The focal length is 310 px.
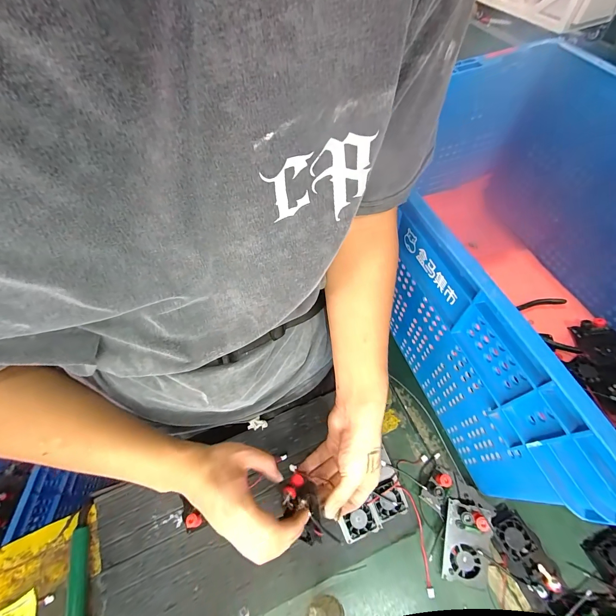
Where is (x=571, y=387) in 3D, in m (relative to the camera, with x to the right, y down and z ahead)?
(0.191, 0.058, 0.222)

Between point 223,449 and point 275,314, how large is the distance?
17.3 centimetres

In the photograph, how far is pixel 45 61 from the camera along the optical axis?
0.118m

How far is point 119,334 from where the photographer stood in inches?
10.63

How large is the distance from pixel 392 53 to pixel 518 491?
44.2 cm

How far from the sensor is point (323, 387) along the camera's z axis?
1.771 feet

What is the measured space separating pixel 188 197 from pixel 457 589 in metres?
0.546

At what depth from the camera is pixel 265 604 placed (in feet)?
1.318

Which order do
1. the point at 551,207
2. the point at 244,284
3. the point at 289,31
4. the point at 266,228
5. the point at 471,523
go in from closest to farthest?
the point at 289,31 < the point at 266,228 < the point at 244,284 < the point at 471,523 < the point at 551,207

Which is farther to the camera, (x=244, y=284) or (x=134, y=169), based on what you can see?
(x=244, y=284)

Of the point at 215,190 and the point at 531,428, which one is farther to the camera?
the point at 531,428

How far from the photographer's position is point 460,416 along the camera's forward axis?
1.381 feet

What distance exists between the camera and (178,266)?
0.740 feet

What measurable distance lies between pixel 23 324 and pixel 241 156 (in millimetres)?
191

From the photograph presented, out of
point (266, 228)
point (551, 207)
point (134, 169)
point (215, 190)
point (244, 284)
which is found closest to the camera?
point (134, 169)

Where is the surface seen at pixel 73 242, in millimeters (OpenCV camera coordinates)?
(-134, -37, 175)

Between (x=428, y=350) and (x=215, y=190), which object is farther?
(x=428, y=350)

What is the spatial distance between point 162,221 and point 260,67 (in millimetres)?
101

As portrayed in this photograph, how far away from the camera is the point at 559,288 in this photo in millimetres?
594

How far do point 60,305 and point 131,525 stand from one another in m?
0.421

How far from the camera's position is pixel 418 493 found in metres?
0.451

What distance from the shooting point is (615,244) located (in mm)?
506

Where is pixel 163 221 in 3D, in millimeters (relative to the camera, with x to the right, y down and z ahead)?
(-90, -54, 191)
